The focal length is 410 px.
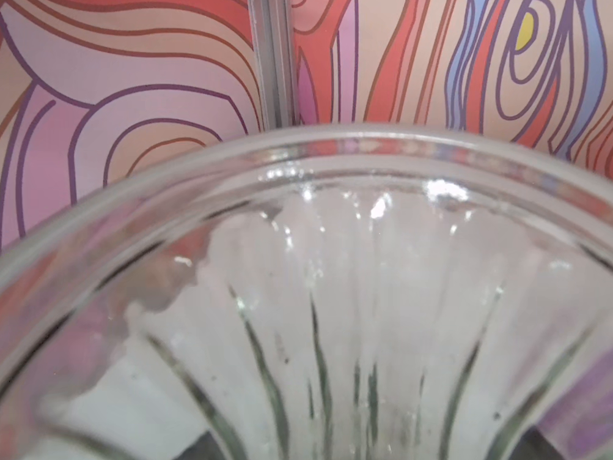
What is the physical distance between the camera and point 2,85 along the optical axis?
272 mm

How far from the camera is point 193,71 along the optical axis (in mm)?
406

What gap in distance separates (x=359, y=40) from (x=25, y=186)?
1.103 ft

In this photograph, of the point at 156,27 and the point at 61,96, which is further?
the point at 156,27

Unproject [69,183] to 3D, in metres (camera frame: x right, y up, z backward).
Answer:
(-0.170, 0.033, -0.328)

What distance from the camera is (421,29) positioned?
415mm

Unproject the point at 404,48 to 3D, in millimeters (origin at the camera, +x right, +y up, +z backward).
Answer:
(110, 187, -433)

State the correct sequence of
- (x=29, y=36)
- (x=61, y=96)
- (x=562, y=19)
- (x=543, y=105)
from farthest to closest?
(x=543, y=105), (x=562, y=19), (x=61, y=96), (x=29, y=36)

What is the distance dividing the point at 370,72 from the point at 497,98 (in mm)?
146

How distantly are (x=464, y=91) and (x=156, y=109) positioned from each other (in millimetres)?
311

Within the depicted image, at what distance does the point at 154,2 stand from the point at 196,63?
65 millimetres

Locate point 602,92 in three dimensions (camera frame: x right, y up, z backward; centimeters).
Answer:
(29.4, 12.7, -36.4)

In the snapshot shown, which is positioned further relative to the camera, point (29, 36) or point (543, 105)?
point (543, 105)

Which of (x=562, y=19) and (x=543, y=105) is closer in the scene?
(x=562, y=19)

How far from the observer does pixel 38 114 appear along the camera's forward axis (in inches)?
11.62

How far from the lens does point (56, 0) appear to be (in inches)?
11.20

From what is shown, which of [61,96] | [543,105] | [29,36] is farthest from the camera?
[543,105]

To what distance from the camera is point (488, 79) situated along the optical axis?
0.41 metres

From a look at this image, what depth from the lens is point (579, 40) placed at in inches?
13.84

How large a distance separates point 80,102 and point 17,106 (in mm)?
42

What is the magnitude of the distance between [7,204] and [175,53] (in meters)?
0.17

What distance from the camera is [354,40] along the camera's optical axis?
0.46 metres

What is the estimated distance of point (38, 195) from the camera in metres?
0.31
